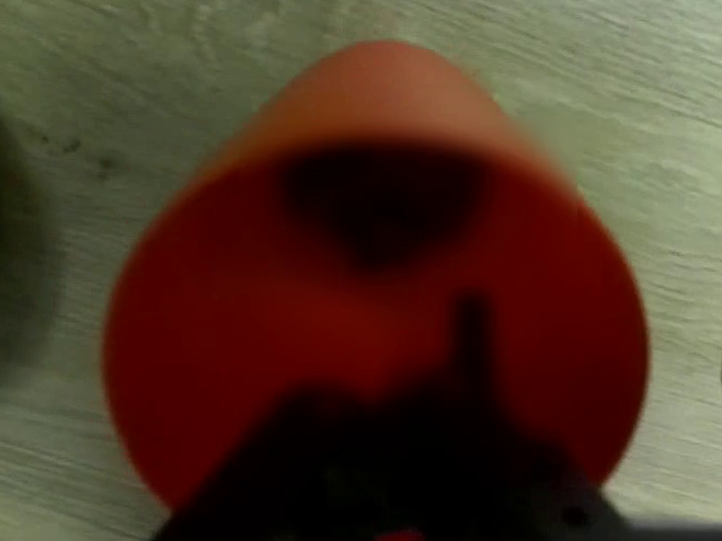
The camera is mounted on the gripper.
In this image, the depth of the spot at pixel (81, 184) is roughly 9.7 in.
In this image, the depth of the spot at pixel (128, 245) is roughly 10.0 in.
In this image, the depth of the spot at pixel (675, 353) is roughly 10.4 in.
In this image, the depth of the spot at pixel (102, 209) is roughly 9.8 in.
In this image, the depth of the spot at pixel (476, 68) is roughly 8.9 in.
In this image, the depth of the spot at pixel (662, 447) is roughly 11.1 in.
